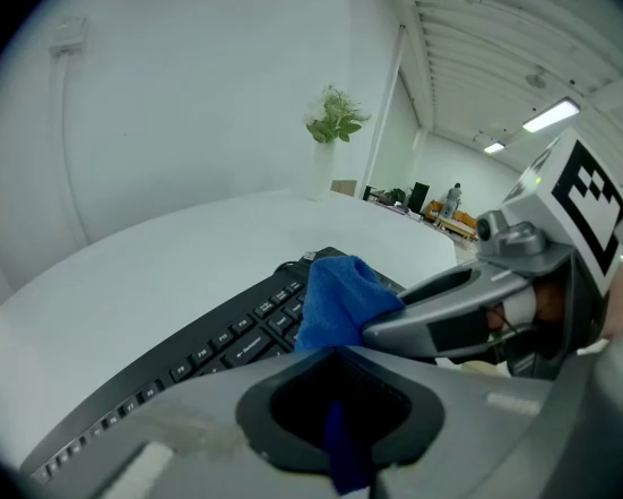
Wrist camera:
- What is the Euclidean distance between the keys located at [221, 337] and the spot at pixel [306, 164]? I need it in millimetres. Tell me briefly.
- Going straight from the keys located at [221, 337] to the spot at pixel [306, 164] covers 916 mm.
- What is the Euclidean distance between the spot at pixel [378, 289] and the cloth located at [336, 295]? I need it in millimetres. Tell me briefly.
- Going straight from the spot at pixel [378, 289] to the cloth located at [336, 295] covers 30 mm.
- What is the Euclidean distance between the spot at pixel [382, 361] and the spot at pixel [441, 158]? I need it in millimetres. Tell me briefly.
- Going straight from the spot at pixel [382, 361] to the spot at pixel [441, 158] covers 5404 mm.
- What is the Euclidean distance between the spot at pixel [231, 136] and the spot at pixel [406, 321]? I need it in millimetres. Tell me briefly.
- Going straight from the spot at pixel [231, 136] to the spot at pixel [406, 321] covers 694 mm.
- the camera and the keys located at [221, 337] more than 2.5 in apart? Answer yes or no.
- yes
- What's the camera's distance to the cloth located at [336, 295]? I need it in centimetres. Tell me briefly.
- The estimated depth of the cloth located at [336, 295] from the camera is 10.8 cm.
